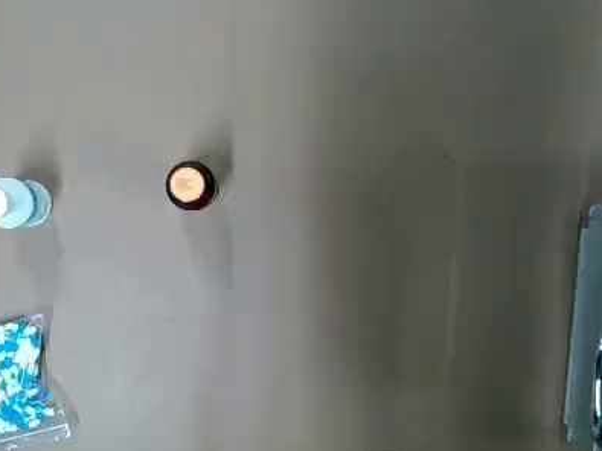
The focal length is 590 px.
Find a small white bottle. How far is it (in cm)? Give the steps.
Pixel: (8, 203)
Endpoints: (12, 179), (12, 227)
Size in the image = 227 - 179 = 48 px
Actual size ≈ 4.4 cm
Depth = focal length × actual size / size in the image = 590 × 4.4 / 48 = 54.1 cm
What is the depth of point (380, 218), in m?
0.596
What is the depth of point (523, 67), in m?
0.578
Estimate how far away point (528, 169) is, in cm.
58.8
